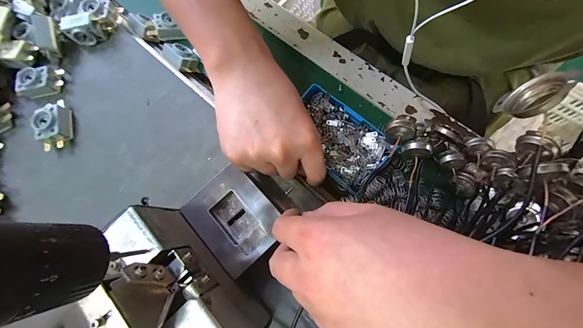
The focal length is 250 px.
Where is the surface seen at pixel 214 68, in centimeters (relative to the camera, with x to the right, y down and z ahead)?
(-6.1, -7.5, 19.6)

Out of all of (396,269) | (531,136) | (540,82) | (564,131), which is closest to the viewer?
(396,269)

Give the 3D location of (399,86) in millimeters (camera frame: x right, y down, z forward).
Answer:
(127, -92, 292)

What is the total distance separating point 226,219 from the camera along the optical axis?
0.226 meters

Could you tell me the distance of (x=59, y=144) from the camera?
26.5 centimetres

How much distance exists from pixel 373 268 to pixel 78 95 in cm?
36.9

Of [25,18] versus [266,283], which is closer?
[266,283]

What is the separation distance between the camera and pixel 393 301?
0.357 feet

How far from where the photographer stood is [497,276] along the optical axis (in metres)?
0.097

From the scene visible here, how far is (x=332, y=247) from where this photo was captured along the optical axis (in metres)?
0.127

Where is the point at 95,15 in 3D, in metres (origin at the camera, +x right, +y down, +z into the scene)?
(-0.230, -0.175, 0.290)

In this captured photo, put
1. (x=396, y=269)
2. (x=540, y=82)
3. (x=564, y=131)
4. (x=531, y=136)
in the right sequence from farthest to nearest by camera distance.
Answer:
(x=564, y=131), (x=531, y=136), (x=540, y=82), (x=396, y=269)

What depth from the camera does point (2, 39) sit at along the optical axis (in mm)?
284

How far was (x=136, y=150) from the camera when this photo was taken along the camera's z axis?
10.56 inches

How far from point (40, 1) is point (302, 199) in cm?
38.8

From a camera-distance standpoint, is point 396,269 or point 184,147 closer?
point 396,269

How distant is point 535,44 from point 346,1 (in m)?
0.173

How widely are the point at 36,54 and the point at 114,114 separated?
0.132m

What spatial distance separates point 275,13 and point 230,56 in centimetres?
18.8

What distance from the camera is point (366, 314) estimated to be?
115mm

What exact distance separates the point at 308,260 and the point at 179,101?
9.25 inches

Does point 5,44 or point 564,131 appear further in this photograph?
point 564,131

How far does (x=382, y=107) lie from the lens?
11.31 inches
